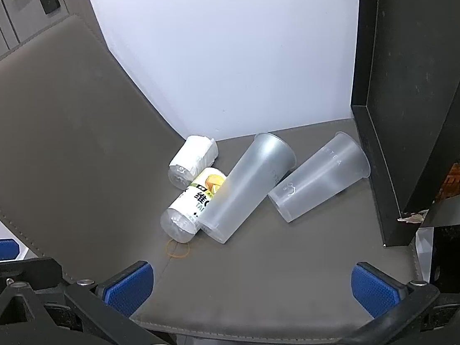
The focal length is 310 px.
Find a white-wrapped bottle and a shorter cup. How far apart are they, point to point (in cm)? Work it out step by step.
White-wrapped bottle: at (193, 160), depth ≈ 53.0 cm
Shorter cup: at (320, 175), depth ≈ 40.6 cm
Difference across the image ≈ 19.7 cm
Depth difference = 53.0 - 40.6 = 12.4 cm
Total distance = sqrt(difference across the image^2 + depth difference^2) = sqrt(19.7^2 + 12.4^2) = 23.3 cm
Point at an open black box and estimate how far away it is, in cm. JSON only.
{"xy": [409, 81], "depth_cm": 30.8}
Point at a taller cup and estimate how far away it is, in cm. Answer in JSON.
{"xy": [249, 185], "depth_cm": 44.6}
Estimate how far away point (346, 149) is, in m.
0.40
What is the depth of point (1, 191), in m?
0.30
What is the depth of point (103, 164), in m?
0.46
